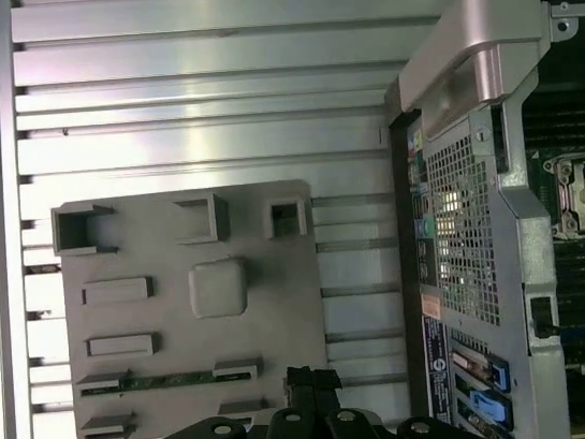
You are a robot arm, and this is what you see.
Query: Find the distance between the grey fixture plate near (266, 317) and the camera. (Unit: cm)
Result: Approx. 36.2 centimeters.
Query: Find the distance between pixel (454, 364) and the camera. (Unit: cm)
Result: Approx. 34.2 centimeters.
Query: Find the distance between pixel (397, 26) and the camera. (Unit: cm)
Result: Approx. 38.5 centimeters.
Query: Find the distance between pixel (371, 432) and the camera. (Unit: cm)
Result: Approx. 11.2 centimeters.
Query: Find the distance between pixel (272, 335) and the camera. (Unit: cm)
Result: Approx. 36.2 centimeters.
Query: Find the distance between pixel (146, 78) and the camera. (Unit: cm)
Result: Approx. 37.6 centimeters.
